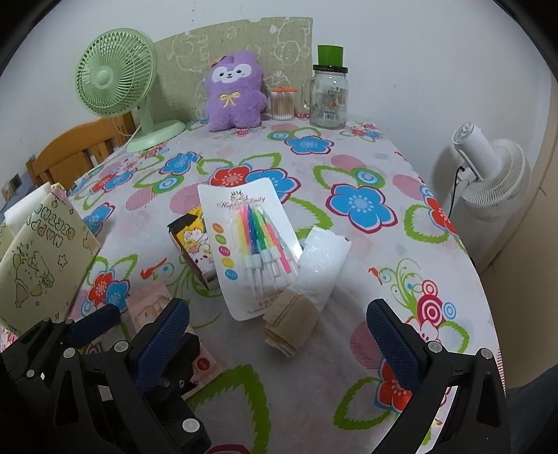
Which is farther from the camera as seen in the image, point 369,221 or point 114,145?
point 114,145

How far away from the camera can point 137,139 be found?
1.367 ft

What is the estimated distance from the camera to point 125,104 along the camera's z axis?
11.94 inches

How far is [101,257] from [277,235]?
0.20 m

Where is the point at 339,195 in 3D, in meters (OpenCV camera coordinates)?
(0.072, -0.051, 0.236)

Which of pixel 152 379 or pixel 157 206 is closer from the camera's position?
pixel 152 379

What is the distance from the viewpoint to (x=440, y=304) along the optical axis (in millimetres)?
136

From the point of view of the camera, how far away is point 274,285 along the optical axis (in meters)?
0.14

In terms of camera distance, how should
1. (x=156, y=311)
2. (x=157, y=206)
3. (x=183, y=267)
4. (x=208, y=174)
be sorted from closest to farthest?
(x=156, y=311) < (x=183, y=267) < (x=157, y=206) < (x=208, y=174)

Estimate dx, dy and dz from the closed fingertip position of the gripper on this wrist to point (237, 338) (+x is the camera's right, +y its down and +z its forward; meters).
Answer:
(-0.028, 0.031, 0.004)

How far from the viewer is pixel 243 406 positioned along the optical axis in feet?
0.33

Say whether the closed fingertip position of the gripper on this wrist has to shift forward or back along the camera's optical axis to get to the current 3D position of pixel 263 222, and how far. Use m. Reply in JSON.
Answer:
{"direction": "forward", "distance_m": 0.035}

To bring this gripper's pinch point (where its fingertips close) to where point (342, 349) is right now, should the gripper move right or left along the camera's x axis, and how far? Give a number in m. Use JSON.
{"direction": "right", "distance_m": 0.042}

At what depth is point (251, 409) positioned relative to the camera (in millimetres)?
100

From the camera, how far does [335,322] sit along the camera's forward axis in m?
0.14

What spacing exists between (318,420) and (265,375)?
0.04 meters

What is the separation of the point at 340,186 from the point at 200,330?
0.713 feet

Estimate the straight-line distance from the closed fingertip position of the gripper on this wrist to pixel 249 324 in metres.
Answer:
0.03

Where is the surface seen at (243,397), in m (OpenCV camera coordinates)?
(-0.021, 0.097, 0.105)

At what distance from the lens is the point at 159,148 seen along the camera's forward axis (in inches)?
15.46

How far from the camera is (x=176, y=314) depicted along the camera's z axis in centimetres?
9.3

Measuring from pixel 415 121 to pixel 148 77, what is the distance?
0.69m

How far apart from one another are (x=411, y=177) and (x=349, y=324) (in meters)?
0.26

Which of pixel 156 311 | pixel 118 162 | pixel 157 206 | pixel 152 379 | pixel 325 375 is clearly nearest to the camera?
pixel 152 379

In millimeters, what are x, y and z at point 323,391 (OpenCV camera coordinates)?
(29, 93, 106)

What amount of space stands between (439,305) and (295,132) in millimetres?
375

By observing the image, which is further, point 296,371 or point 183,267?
point 183,267
